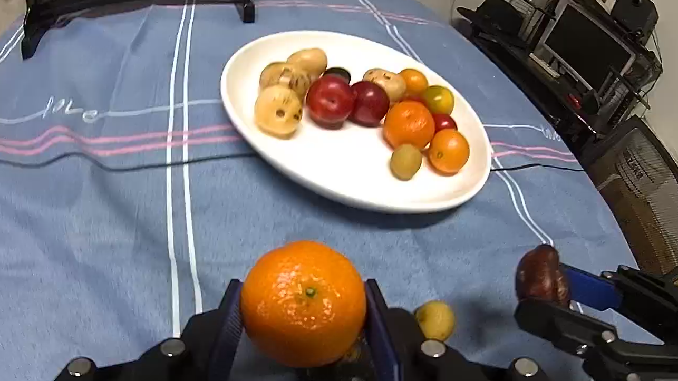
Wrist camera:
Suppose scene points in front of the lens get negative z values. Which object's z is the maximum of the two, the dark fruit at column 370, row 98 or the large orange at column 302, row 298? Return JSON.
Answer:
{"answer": "the large orange"}
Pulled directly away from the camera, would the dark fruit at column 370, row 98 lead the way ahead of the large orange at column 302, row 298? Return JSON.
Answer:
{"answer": "yes"}
